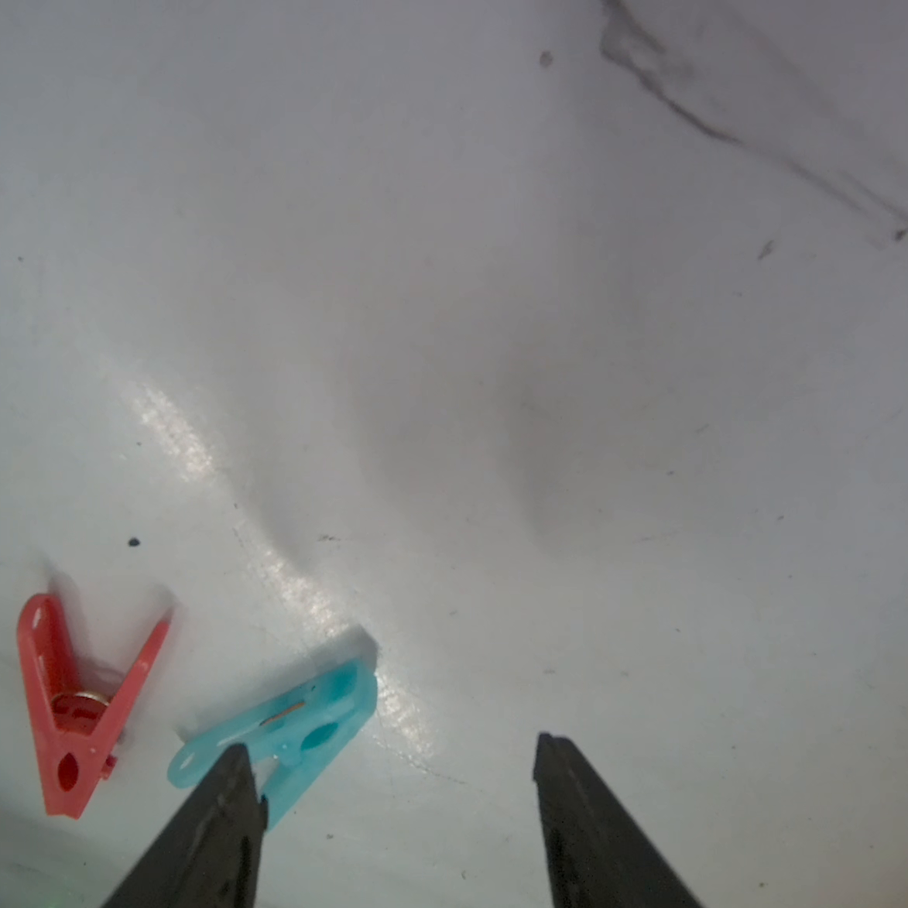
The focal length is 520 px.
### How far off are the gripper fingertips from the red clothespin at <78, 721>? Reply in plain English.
The gap between the jaw tips and the red clothespin at <78, 721> is about 3.1 inches.

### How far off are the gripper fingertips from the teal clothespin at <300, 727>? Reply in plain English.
The gap between the jaw tips and the teal clothespin at <300, 727> is about 1.8 inches.

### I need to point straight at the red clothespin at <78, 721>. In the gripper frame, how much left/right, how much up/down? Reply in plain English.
The alignment correction needed for the red clothespin at <78, 721> in the gripper's frame is 2.9 inches to the left and 0.8 inches down.

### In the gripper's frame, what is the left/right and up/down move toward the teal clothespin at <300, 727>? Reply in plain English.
The sideways and vertical offset from the gripper's axis to the teal clothespin at <300, 727> is 0.8 inches to the left and 1.1 inches down.

